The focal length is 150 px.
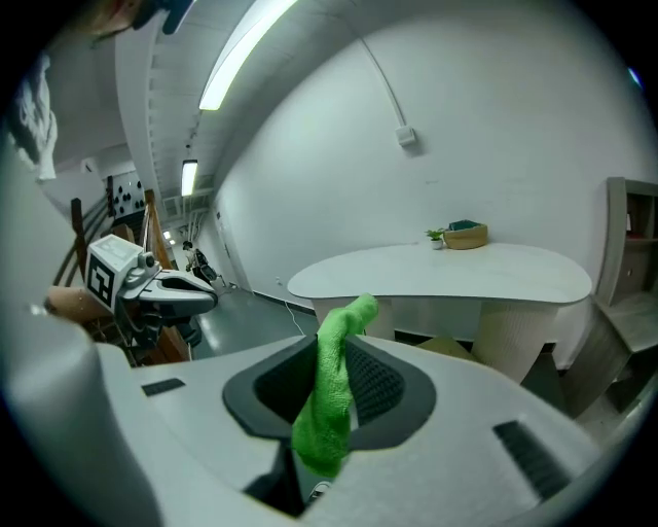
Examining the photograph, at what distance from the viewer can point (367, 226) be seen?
38.25 inches

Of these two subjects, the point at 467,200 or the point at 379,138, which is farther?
the point at 379,138

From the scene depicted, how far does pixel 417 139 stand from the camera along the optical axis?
0.618 m

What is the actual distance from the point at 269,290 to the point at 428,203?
2.251 m

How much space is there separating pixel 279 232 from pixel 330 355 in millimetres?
1642

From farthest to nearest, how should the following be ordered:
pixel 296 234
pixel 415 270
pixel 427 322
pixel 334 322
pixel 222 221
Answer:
1. pixel 222 221
2. pixel 296 234
3. pixel 427 322
4. pixel 415 270
5. pixel 334 322

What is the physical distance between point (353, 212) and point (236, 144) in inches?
81.01

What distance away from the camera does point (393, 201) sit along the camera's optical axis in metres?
0.819

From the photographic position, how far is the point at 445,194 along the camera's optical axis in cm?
63.5

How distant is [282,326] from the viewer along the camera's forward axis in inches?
64.02

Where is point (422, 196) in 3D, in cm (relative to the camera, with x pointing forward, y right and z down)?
(71.3, 48.8, -32.5)

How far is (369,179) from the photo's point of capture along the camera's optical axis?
0.859 m

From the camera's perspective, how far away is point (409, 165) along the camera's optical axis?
0.696 metres

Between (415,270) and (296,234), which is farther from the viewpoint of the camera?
(296,234)

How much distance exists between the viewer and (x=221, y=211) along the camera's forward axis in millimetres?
2707

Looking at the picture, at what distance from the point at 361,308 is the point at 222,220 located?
11.765 ft

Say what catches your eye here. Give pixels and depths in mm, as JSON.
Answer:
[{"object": "bright green microfibre cloth", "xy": [331, 401], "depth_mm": 84}]

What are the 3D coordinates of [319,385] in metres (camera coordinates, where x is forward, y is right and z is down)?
(0.092, -0.007, 0.091)
